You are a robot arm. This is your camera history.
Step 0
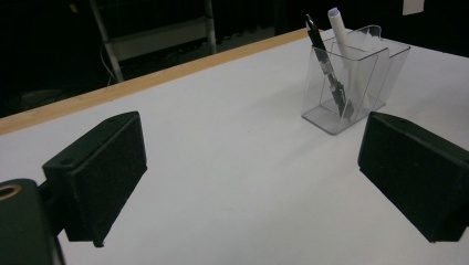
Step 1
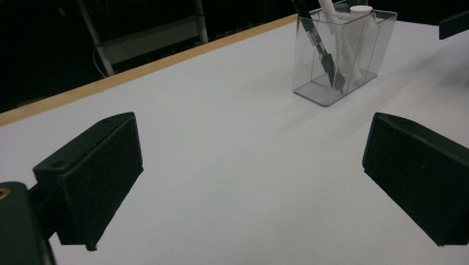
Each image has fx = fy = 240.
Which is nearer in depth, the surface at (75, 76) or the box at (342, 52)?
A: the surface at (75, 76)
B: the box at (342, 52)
B
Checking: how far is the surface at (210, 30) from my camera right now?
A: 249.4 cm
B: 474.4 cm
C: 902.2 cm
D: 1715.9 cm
A
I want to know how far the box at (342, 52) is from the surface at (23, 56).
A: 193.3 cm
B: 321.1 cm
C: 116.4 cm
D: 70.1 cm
A
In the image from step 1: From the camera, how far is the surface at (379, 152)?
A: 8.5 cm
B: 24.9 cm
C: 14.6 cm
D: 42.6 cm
A
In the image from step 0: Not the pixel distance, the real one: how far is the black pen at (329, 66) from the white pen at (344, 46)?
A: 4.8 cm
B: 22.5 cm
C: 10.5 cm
A
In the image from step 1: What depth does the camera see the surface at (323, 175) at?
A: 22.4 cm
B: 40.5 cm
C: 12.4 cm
A
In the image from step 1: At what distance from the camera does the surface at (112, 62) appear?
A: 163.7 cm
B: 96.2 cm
A
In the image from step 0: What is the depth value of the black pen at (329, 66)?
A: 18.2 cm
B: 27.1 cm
B
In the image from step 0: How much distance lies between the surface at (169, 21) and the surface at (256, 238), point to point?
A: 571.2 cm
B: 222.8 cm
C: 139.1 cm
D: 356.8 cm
B
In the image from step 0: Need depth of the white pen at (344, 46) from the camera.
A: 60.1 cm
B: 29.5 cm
B
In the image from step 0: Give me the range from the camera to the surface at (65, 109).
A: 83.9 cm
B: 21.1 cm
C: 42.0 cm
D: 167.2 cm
C
